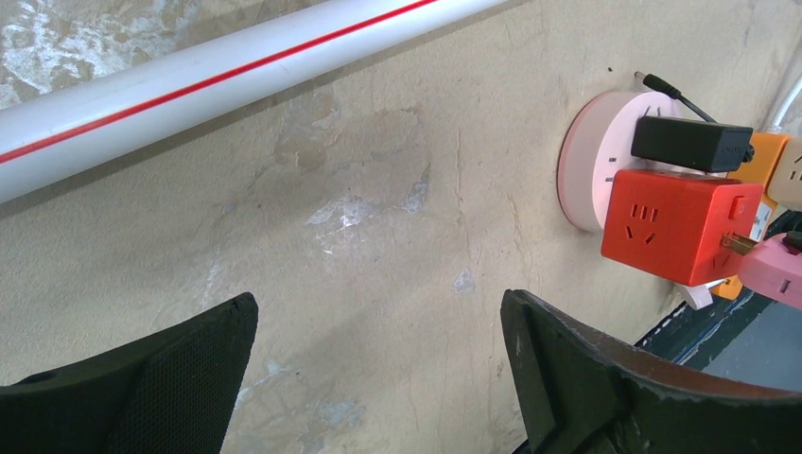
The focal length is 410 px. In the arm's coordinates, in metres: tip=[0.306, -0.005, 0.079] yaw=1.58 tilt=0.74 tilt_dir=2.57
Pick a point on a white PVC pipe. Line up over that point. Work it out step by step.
White PVC pipe: at (95, 120)
Where the gripper would land: (328, 246)
Offset right in the image ~ -0.084 m
Offset up in the image ~ 0.061 m
Image right, in the arm's axes = (cos(yaw), sin(yaw)) = (cos(1.58), sin(1.58)) = (-0.009, 1.000)
Image up, in the arm's axes = (-sin(yaw), cos(yaw)) = (-1.000, -0.009)
Move = offset right * image right + offset up * image up = -0.084 * (-0.009, 1.000) + 0.061 * (-1.000, -0.009) = (-0.060, -0.085) m
New position = tip + move = (0.306, -0.005) + (-0.060, -0.085) = (0.246, -0.090) m
Distance to move = sqrt((-0.060)**2 + (-0.085)**2) = 0.104 m
Lined up to begin with (within 0.02 m)? 0.104 >= 0.02, so no
